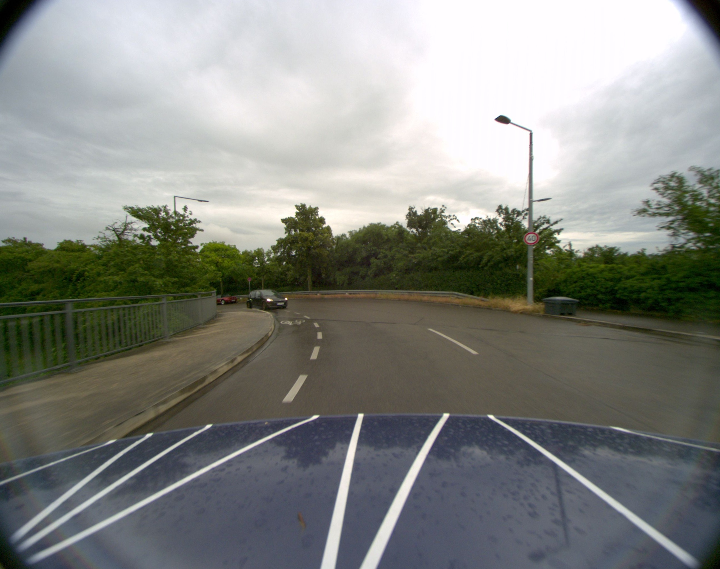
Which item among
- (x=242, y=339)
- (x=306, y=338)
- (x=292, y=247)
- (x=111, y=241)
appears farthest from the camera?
(x=292, y=247)

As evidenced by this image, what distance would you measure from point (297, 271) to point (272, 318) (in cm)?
1954

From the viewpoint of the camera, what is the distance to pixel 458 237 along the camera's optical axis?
1987 centimetres

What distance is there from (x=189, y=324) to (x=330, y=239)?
22.4 metres

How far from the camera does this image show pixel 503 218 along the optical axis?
1628cm

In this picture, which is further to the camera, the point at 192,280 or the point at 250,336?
the point at 192,280

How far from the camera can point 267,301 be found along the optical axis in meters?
17.0

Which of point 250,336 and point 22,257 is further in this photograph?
point 22,257

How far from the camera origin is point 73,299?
1460 centimetres

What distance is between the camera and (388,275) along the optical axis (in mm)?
25202

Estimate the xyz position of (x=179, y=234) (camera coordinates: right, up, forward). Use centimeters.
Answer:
(-883, 256, 1226)

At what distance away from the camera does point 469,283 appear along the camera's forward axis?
57.8 feet

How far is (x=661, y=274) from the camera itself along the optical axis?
10151 mm

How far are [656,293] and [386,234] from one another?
70.7 ft

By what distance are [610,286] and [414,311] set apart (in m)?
8.59

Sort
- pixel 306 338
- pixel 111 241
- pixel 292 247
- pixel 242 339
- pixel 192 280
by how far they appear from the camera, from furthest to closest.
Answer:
pixel 292 247 → pixel 111 241 → pixel 192 280 → pixel 306 338 → pixel 242 339

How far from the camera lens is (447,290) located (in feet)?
63.7

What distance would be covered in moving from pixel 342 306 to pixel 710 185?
1665cm

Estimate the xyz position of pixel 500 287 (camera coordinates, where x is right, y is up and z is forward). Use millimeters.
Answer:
(8399, -32, 15214)

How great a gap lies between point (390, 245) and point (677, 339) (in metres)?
22.5

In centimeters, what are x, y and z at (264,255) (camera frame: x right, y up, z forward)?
(-1225, 405, 3197)

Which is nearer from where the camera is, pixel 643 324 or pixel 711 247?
pixel 711 247

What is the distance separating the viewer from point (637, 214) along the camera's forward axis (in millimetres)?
9687
